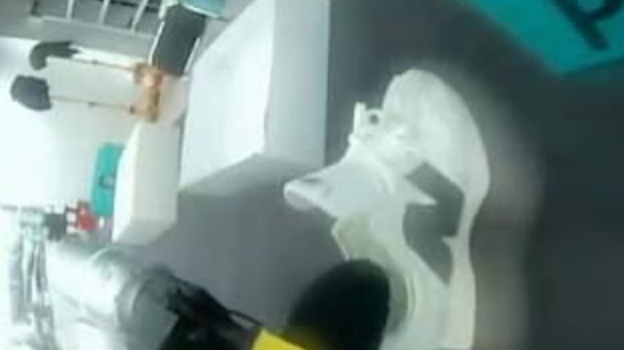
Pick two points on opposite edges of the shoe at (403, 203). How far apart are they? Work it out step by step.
Actual size ≈ 23.0 cm
Edges: (354, 114), (473, 327)
Apparent size = √((473 - 354)² + (327 - 114)²) = 244 px
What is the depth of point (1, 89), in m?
3.580
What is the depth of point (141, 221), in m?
1.155
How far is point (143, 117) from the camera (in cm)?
444.5
